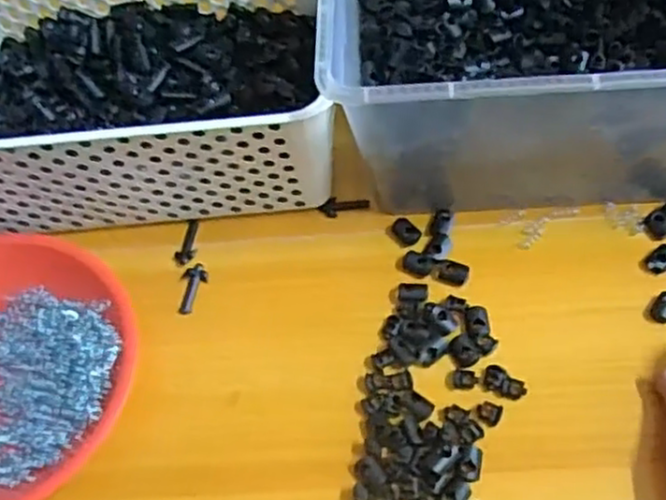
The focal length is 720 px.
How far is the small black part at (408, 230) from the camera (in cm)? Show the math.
Edges: (393, 221), (416, 243)
Real span ≈ 2.3 cm
Span in the image = √((416 − 393)² + (243 − 221)²) = 32 px
Distance = focal length × real span ÷ span in the image = 720 × 2.3 ÷ 32 = 51.7 cm
